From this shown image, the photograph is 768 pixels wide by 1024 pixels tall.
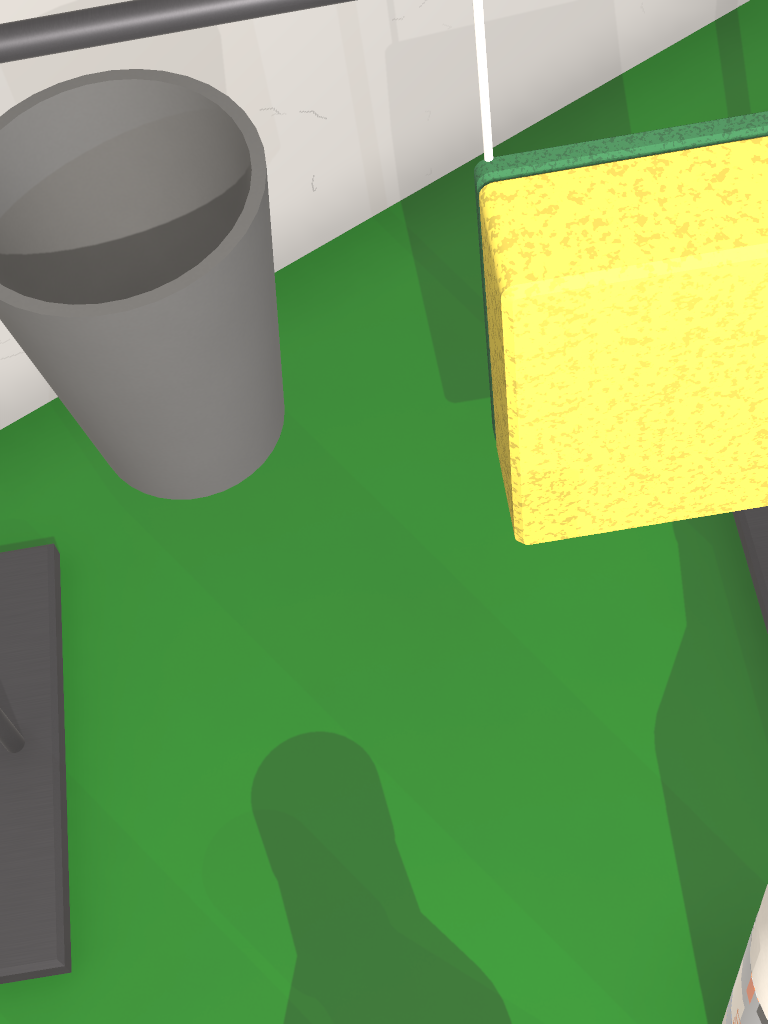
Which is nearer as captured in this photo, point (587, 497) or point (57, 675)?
point (587, 497)

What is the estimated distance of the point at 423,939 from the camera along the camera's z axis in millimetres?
514

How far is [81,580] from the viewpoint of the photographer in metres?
0.597

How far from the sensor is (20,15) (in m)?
0.502

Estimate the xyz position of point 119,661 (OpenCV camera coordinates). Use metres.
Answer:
(-0.097, 0.055, 0.578)

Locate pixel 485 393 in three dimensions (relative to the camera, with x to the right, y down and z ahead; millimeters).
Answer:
(40, -47, 621)

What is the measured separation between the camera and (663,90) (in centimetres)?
69.3

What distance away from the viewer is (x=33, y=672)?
56.6 cm

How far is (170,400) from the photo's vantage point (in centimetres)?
33.3

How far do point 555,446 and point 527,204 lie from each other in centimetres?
6.3

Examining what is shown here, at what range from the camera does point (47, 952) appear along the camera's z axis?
0.513m

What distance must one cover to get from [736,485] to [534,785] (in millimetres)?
178

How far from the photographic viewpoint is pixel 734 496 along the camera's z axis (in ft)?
1.304

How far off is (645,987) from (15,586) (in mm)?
265

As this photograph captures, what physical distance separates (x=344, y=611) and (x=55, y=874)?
0.137 meters

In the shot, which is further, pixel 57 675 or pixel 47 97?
pixel 57 675

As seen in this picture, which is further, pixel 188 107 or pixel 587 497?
pixel 587 497
